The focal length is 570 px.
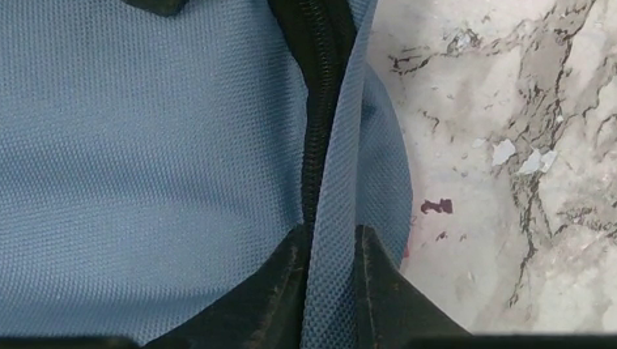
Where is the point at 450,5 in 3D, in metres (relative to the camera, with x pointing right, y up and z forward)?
(0.046, 0.055, 0.179)

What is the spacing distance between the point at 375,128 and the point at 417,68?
0.029 m

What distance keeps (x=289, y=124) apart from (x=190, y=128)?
2.5cm

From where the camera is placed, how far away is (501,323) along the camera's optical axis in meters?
0.159

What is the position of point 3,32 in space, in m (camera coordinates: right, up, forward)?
(-0.074, 0.035, 0.144)

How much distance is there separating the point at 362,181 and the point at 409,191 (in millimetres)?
21

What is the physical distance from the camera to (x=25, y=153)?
0.146 metres

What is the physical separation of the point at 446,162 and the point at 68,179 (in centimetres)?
10.5

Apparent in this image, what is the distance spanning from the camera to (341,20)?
0.144m

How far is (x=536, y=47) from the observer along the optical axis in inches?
6.77

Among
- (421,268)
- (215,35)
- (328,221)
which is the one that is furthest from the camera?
(421,268)

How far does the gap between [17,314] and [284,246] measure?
0.254ft

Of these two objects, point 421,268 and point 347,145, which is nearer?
point 347,145

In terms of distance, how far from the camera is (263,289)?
100 mm

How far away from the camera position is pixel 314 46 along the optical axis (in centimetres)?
14.4

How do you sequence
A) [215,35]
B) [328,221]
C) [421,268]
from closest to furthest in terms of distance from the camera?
[328,221], [215,35], [421,268]

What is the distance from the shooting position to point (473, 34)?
0.176 m

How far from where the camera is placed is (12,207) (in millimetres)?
150

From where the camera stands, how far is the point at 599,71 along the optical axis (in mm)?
168

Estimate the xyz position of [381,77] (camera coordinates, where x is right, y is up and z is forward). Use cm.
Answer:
(2.3, 3.1, 17.8)

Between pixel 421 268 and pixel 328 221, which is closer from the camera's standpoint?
pixel 328 221

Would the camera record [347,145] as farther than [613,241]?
No

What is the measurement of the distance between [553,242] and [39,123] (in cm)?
14.3
